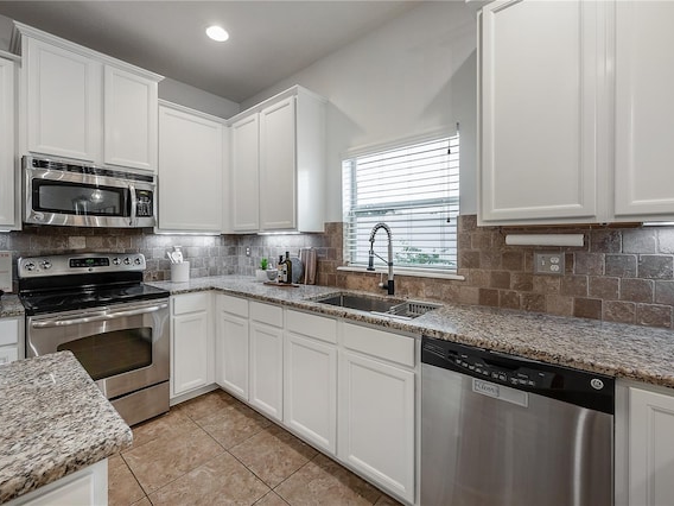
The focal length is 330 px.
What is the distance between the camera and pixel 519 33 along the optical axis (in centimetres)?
154

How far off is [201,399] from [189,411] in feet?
0.63

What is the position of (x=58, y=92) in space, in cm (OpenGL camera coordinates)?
(-190, 110, -220)

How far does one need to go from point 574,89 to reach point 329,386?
1872 millimetres

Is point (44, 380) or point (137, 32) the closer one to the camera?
point (44, 380)

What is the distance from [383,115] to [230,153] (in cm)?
160

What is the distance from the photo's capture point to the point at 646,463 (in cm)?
107

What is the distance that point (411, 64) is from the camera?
7.49 ft

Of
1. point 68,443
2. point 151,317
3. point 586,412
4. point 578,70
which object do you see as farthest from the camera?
point 151,317

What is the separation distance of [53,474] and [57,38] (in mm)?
2804

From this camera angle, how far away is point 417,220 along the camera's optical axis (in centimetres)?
231

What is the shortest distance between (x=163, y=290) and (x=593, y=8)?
2.93 meters

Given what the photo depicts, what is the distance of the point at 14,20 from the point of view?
2.25m

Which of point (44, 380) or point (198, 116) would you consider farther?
point (198, 116)

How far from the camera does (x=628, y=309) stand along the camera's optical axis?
157 cm

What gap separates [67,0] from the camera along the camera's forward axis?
209 centimetres

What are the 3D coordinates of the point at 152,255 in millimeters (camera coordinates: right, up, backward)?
(-1716, -27, -3014)

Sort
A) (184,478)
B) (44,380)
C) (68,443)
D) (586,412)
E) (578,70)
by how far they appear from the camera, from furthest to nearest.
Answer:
1. (184,478)
2. (578,70)
3. (586,412)
4. (44,380)
5. (68,443)

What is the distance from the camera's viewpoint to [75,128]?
2.28 m

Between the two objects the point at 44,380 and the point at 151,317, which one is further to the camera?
the point at 151,317

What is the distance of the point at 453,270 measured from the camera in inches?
84.2

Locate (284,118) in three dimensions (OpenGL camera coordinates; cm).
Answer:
(-43, 109, -265)

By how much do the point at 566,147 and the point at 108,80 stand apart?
2978 mm
